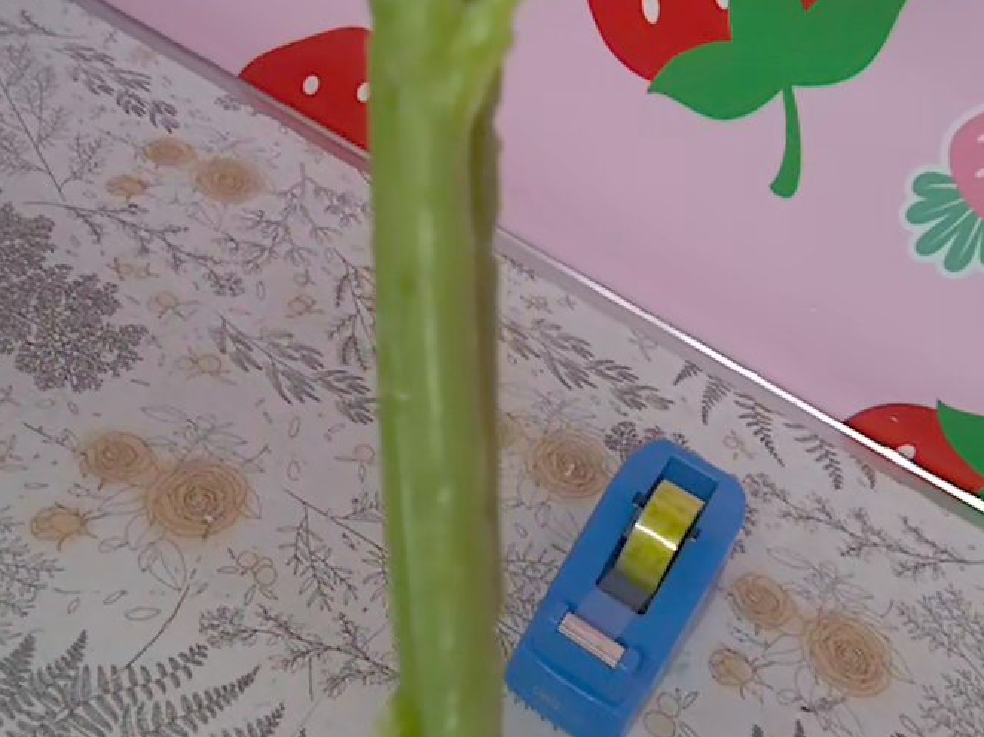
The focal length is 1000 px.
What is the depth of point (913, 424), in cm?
53.9
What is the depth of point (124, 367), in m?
0.477
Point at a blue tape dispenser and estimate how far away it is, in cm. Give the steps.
Location: (659, 537)
Edge pixels: (554, 722), (702, 461)
Size in the image = sqrt((702 - 554)**2 + (722 - 461)**2) = 300 px
Actual size ~ 12.2 cm
Depth = focal length * actual size / size in the image = 1000 * 12.2 / 300 = 40.7 cm
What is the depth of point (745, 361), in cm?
58.0
